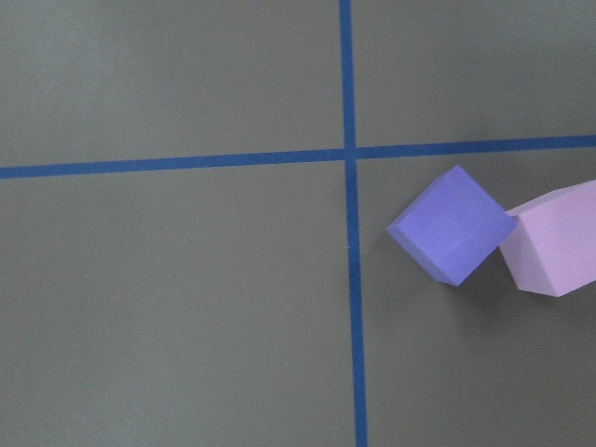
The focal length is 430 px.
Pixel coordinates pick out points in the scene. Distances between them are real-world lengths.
the point at <153, 158> to the point at <522, 142> dist:
31.8 cm.
the point at <53, 81> to the point at <372, 125> dist:
28.7 cm.
the point at <189, 66> to the point at <364, 271> dist:
23.6 cm.
viewer distance to the point at <522, 142>:
36.6 cm.
the point at <53, 81> depth:
38.7 cm.
estimated depth of the point at <364, 271>:
36.8 cm.
the point at <189, 66> distance from viewpoint:
38.1 cm.
depth of the point at <404, 376>:
36.3 cm.
